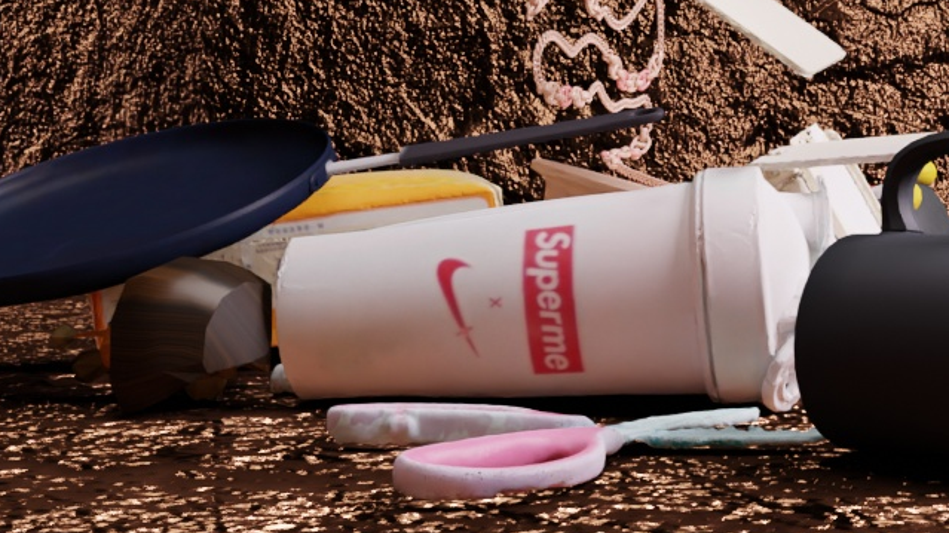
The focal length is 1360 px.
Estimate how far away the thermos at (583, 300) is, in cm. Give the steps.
Edge pixels: (277, 279), (805, 282)
Real size parallel to the image plane: about 21.4 cm
Size in the image = sqrt((805 - 277)^2 + (282 - 279)^2) = 528 px
Depth = focal length * real size / size in the image = 1360 * 21.4 / 528 = 55.1 cm
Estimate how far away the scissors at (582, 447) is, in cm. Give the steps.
Edge pixels: (330, 437), (825, 437)
Real size parallel to the image plane: about 16.3 cm
Size in the image = 825 - 330 = 495 px
Depth = focal length * real size / size in the image = 1360 * 16.3 / 495 = 44.8 cm
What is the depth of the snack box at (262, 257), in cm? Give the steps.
Edge pixels: (88, 335), (490, 182)
Real size parallel to the image plane: about 22.7 cm
Size in the image = sqrt((490 - 88)^2 + (335 - 182)^2) = 430 px
Depth = focal length * real size / size in the image = 1360 * 22.7 / 430 = 71.8 cm
